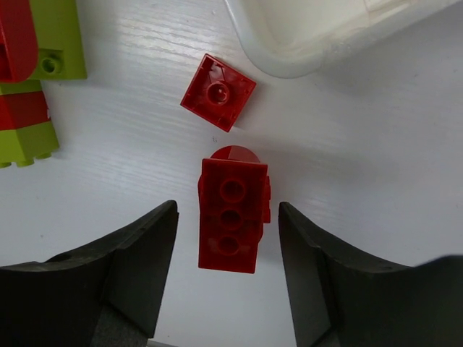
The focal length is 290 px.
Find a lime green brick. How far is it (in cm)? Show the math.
Location: (23, 144)
Edge pixels: (23, 128), (31, 164)
Apparent span = √((31 − 23)² + (164 − 128)²) = 37 px
Physical span ≈ 2.2 cm
Distance from the camera = focal length × physical span ÷ apparent span = 290 × 2.2 ÷ 37 = 17.2 cm
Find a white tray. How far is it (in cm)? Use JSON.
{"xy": [290, 37], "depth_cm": 16.3}
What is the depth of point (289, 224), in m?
0.113
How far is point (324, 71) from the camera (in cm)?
16.8
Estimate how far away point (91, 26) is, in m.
0.168
